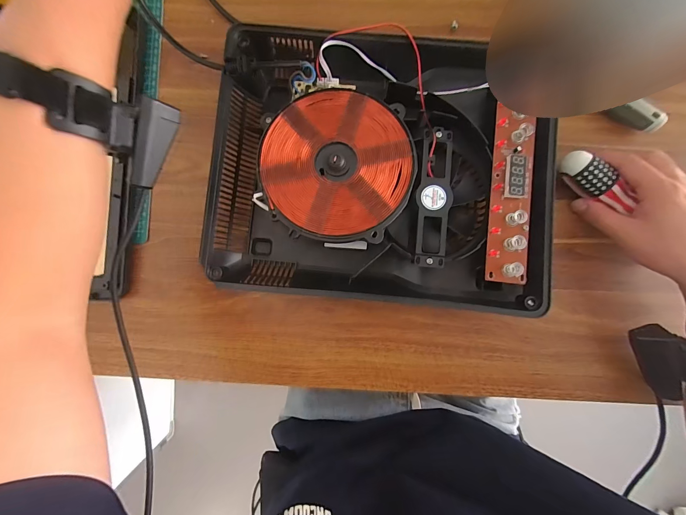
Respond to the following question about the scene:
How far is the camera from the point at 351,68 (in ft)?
1.231

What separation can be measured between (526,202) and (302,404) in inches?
15.00

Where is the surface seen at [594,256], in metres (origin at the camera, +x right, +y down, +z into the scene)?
(0.280, -0.001, 0.335)

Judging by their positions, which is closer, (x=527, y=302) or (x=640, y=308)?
(x=527, y=302)

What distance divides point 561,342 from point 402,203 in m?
0.240

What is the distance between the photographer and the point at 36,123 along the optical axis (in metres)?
0.174

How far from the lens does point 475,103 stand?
0.338 metres

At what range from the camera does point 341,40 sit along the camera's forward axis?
0.307m

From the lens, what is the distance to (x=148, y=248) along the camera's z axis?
13.90 inches

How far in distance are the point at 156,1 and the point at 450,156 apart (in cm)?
40.5

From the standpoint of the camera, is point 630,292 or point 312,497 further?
point 630,292

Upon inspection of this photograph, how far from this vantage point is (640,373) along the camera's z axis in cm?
32.7

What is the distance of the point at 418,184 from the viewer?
306 millimetres

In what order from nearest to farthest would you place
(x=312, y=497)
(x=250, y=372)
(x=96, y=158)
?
(x=96, y=158) → (x=312, y=497) → (x=250, y=372)

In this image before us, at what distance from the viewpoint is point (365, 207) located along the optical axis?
297 millimetres

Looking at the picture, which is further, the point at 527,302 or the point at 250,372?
the point at 250,372

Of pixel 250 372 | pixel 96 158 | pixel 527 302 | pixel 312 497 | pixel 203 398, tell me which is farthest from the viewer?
pixel 203 398

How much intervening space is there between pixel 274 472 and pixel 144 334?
27.7cm

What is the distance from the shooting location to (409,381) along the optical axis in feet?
1.098

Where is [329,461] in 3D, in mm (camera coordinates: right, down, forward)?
(-14, 218, 321)

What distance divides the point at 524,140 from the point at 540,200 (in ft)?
0.208

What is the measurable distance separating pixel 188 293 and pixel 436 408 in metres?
0.333

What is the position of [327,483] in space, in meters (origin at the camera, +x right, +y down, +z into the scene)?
(-0.014, 0.208, 0.277)
